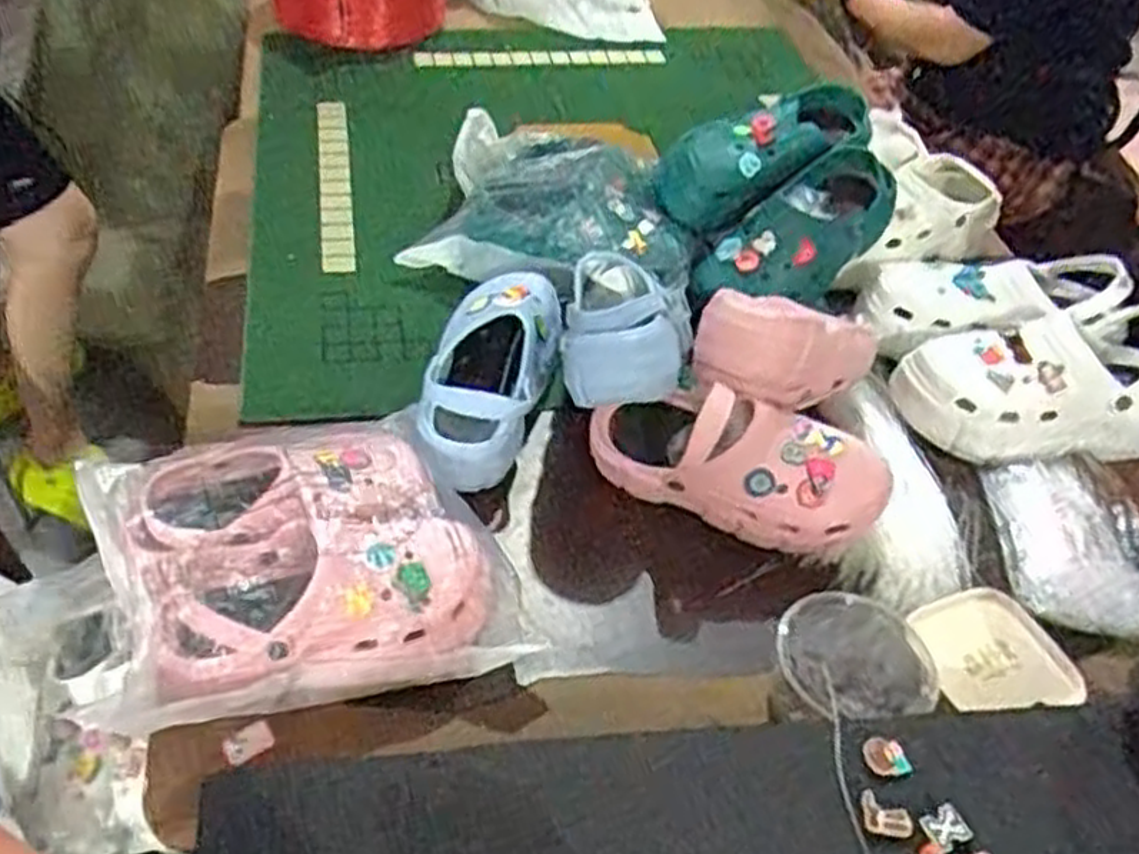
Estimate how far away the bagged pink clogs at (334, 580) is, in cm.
80.3
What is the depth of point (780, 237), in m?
1.022
